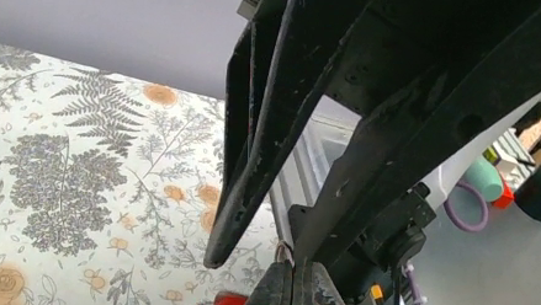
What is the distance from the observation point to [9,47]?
0.633 meters

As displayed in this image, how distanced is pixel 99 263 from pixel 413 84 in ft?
1.175

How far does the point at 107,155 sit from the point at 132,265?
5.59 inches

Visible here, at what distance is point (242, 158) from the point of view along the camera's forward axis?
173mm

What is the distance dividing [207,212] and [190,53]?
0.253m

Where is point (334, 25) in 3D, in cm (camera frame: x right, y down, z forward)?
(1.6, -3.0, 13.0)

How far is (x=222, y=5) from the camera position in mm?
675

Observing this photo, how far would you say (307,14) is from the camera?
0.130 m

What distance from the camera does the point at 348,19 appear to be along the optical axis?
129 mm

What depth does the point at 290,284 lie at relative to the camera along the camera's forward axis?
4.65 inches

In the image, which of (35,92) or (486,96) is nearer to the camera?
(486,96)

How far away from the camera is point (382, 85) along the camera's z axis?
17.4cm

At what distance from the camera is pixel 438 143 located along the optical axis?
14.3 centimetres

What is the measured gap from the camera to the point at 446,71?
0.143 meters

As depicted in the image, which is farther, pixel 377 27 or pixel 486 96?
pixel 377 27

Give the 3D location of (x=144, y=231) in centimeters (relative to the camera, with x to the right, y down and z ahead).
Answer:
(-11.5, 7.4, 49.1)

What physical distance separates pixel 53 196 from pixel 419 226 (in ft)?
1.058

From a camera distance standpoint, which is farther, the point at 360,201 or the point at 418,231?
the point at 418,231

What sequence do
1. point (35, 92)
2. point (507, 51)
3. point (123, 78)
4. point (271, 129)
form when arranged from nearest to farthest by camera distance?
point (507, 51)
point (271, 129)
point (35, 92)
point (123, 78)

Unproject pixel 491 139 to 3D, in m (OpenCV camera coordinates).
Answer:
(0.178, -0.010, 0.418)

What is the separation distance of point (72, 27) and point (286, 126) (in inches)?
23.11

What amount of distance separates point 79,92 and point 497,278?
21.62 inches

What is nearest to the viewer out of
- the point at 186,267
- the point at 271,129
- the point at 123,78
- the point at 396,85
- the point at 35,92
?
the point at 271,129
